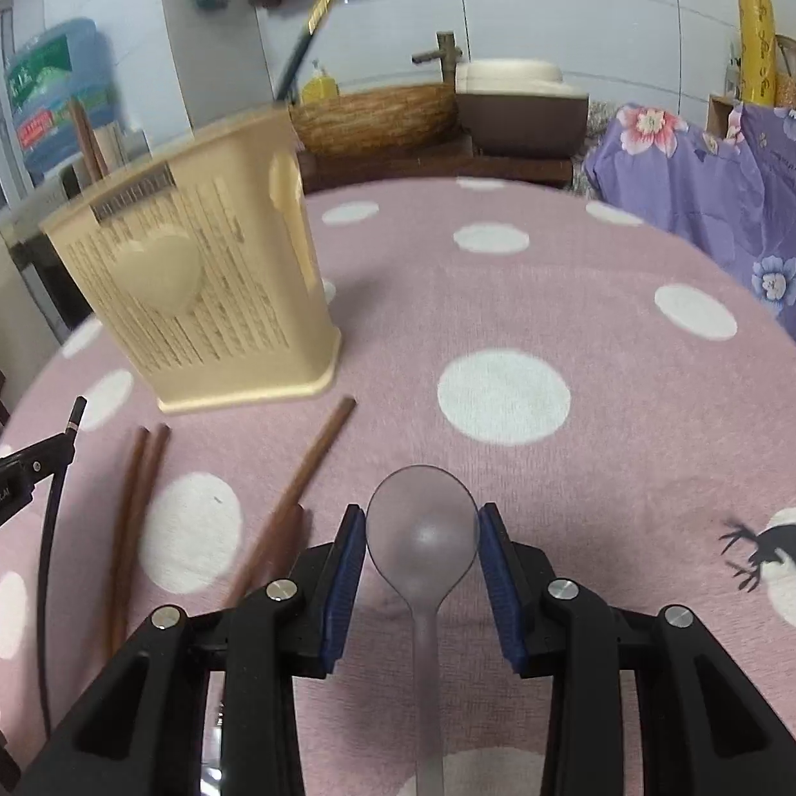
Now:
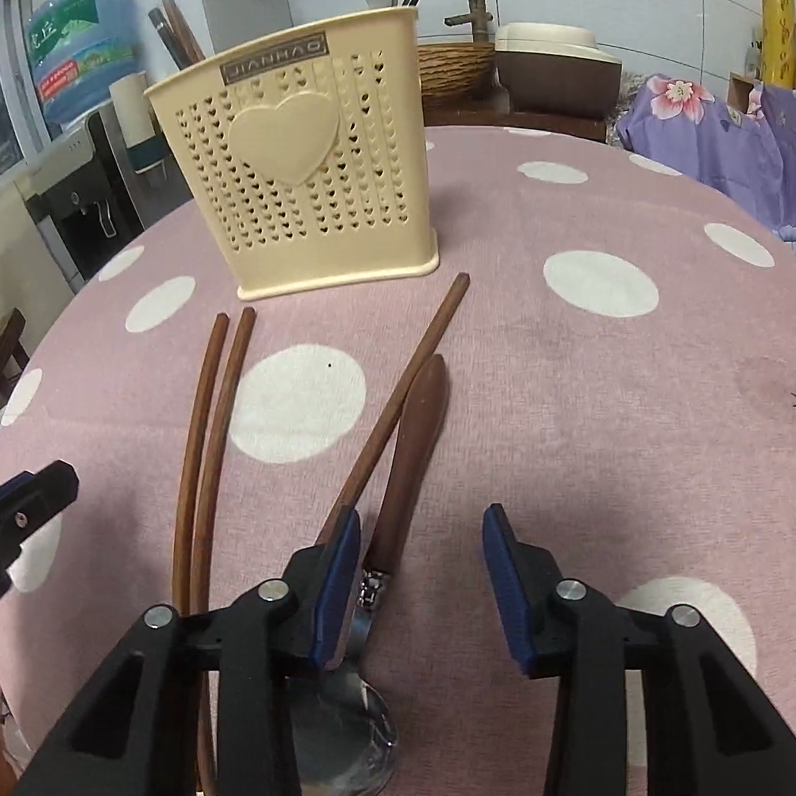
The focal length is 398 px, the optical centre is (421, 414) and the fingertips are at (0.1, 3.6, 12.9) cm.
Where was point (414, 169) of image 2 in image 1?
[285, 295]
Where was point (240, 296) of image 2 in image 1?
[161, 408]
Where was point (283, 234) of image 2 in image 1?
[181, 358]
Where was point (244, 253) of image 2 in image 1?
[153, 372]
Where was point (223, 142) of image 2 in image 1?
[109, 276]
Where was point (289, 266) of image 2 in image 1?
[194, 385]
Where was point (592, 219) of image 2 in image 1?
[518, 301]
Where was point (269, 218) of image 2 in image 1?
[165, 343]
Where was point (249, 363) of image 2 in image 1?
[158, 486]
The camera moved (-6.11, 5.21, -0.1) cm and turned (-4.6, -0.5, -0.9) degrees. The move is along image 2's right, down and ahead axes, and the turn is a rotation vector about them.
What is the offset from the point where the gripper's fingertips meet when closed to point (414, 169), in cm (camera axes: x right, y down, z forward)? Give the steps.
In image 1: (285, 295)
Lens distortion: too large to triangulate
Depth by eye ≈ 17.6 cm
Right of the camera ≈ -0.3 cm
Down from the camera ≈ -12.6 cm
Offset = (right, down, depth) - fingertips = (-0.3, -12.6, 17.6) - (0.1, 3.6, 12.9) = (-0.4, -16.2, 4.7) cm
Between the fingers? no
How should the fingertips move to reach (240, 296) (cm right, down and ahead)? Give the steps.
In image 1: (161, 408)
Lens distortion: too large to triangulate
Depth by eye ≈ 23.5 cm
Right of the camera ≈ -12.0 cm
Down from the camera ≈ -7.9 cm
Offset = (right, down, depth) - fingertips = (-12.0, -7.9, 23.5) - (0.1, 3.6, 12.9) = (-12.1, -11.5, 10.6) cm
Between the fingers? no
